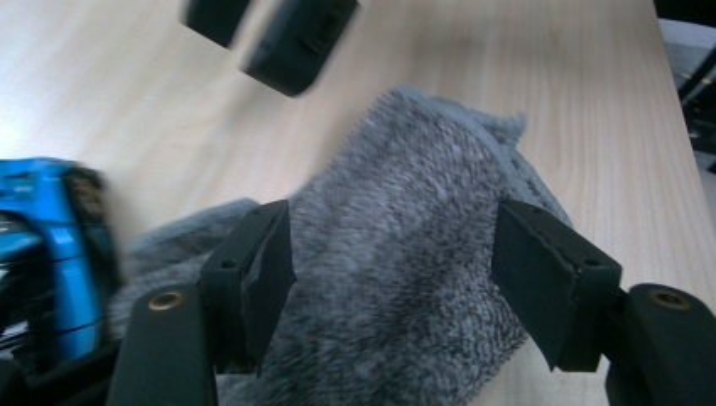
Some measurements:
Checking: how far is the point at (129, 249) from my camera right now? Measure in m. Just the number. 0.146
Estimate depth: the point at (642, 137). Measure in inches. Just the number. 7.6
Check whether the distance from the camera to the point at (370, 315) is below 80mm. No
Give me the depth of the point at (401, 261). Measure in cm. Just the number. 11.5
